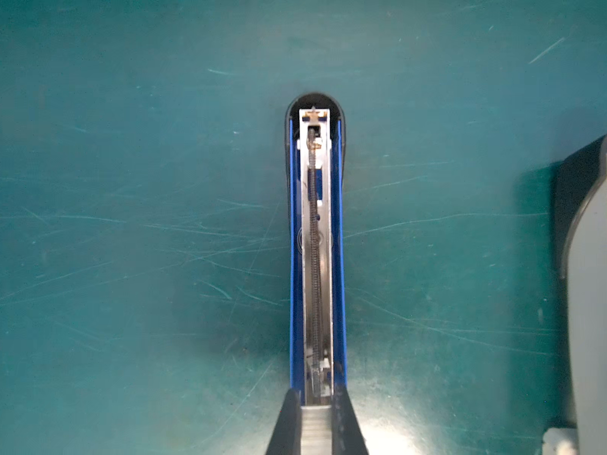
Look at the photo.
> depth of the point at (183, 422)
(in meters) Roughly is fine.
0.13 m
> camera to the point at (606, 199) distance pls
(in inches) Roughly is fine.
4 in
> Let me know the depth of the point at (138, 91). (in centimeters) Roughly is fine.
15 cm
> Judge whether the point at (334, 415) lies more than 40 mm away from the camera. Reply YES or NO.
YES
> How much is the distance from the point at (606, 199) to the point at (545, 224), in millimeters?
30 mm
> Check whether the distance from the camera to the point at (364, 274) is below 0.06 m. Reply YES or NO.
NO
